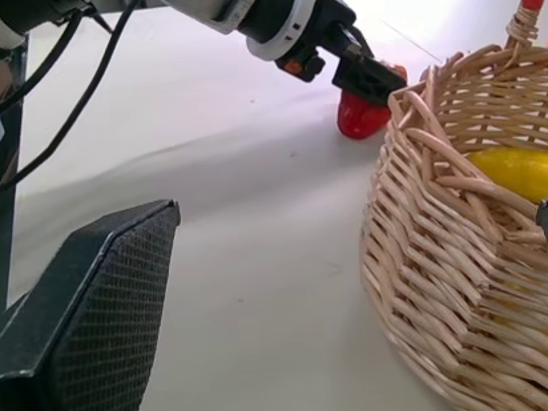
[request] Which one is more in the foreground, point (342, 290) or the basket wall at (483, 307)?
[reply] basket wall at (483, 307)
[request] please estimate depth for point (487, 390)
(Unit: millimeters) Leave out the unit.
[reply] 192
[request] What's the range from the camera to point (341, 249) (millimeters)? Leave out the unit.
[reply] 295
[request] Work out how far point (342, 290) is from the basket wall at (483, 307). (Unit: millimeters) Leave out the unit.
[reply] 101
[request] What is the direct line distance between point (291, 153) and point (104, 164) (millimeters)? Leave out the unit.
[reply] 130
